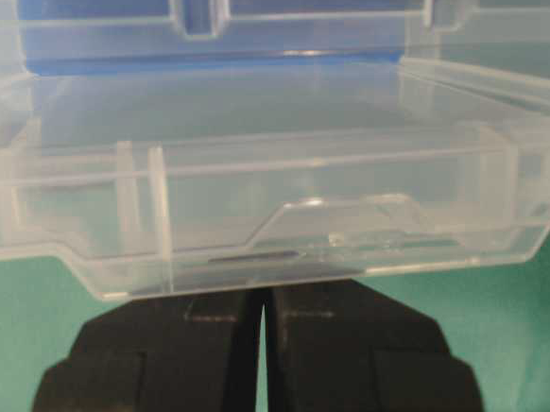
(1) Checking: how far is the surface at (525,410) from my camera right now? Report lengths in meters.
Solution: 0.339
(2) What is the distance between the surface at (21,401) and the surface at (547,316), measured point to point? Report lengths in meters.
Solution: 0.270
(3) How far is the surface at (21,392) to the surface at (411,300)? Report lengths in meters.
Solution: 0.196
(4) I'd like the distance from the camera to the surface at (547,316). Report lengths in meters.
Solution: 0.325
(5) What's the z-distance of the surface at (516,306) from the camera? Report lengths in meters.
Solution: 0.321
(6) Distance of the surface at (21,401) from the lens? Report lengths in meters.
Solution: 0.292
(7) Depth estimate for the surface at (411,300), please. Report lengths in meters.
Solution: 0.312
